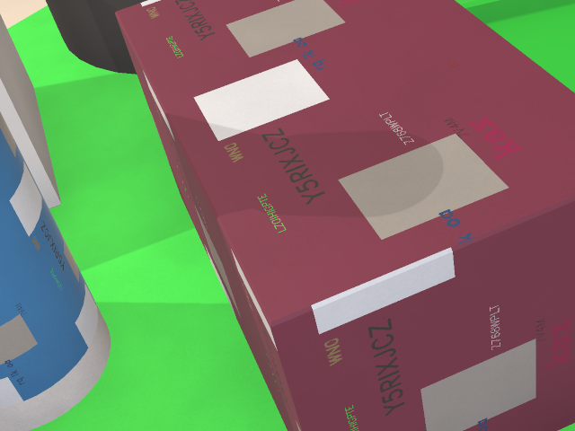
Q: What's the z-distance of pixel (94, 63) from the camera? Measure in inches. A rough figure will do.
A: 19
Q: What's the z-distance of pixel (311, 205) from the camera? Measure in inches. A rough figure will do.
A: 9
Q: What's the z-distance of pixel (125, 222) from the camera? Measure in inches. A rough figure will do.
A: 15
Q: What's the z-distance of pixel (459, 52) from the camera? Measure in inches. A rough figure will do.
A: 10
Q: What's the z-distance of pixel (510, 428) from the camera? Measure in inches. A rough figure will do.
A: 10
